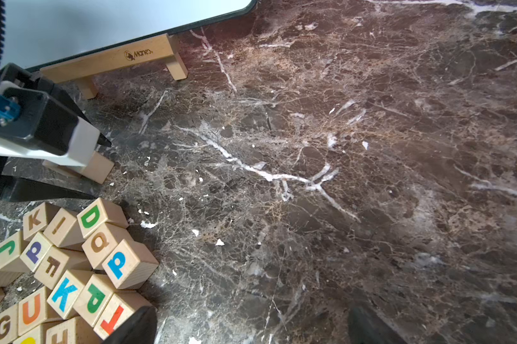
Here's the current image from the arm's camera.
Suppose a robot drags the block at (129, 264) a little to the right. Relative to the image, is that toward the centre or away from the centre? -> toward the centre
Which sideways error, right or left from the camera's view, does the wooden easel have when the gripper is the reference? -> left
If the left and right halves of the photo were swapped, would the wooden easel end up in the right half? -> yes
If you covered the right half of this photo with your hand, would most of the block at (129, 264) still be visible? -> yes
